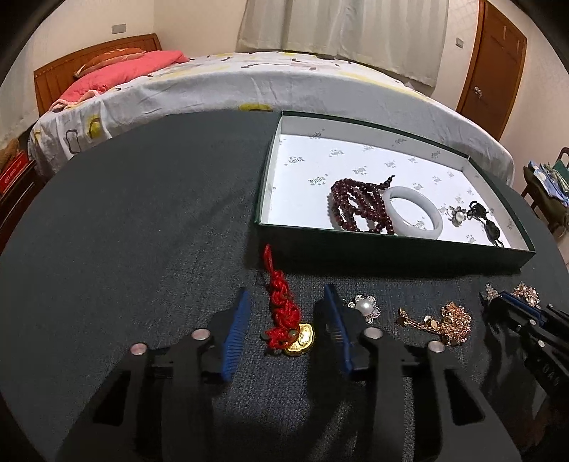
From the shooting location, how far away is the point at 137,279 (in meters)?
0.128

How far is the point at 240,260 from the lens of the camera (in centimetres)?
14.7

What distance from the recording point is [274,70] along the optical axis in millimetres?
387

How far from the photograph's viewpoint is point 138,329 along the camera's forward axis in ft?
0.348

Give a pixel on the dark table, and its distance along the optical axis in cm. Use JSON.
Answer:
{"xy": [142, 213], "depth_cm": 17.0}

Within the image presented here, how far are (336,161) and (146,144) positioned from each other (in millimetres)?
294

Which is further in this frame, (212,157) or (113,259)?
(212,157)

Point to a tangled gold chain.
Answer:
(445, 322)

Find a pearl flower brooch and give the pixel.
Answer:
(366, 307)

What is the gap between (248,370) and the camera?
0.101 meters

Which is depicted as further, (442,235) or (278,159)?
(278,159)

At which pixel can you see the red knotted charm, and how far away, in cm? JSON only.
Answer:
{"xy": [281, 309], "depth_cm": 11.8}

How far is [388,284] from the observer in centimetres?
14.1

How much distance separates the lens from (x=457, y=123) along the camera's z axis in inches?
14.76

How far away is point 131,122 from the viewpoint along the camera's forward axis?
0.431m

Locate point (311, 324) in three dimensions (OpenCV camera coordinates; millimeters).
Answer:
(14, 50, 121)

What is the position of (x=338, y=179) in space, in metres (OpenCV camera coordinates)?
(0.052, -0.060, 0.213)

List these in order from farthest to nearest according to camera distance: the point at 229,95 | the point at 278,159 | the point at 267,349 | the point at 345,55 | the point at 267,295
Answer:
the point at 345,55 → the point at 229,95 → the point at 278,159 → the point at 267,295 → the point at 267,349

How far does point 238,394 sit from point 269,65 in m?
0.771

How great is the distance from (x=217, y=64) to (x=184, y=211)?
2.561ft

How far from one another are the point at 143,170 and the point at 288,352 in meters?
0.261
